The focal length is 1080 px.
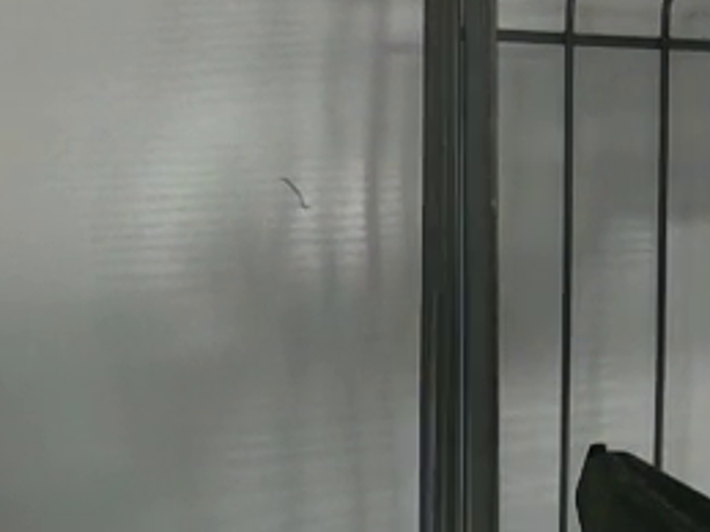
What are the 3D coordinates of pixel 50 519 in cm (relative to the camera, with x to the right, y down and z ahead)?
(-8.3, 6.9, 28.5)

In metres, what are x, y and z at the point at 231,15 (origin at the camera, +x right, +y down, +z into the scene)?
(-0.034, -0.068, 0.297)

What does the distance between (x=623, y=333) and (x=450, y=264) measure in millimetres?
64

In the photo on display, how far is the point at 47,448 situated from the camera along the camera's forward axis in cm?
28.5

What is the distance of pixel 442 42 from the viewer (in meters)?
0.309

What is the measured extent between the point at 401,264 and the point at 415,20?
6.9 centimetres

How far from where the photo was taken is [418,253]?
313 millimetres

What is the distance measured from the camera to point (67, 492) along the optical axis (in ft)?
0.939

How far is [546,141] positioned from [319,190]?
7.0cm

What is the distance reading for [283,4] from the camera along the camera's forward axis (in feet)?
0.986

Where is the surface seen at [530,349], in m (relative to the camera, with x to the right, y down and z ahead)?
(0.052, 0.025, 0.321)

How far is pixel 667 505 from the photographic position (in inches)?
4.52

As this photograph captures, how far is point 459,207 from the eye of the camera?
305mm

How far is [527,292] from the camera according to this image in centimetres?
32.0

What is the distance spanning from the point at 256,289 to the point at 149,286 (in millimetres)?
30

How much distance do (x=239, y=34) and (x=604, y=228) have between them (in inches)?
4.81

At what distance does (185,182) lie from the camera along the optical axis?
0.963ft

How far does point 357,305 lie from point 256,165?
4.9 cm
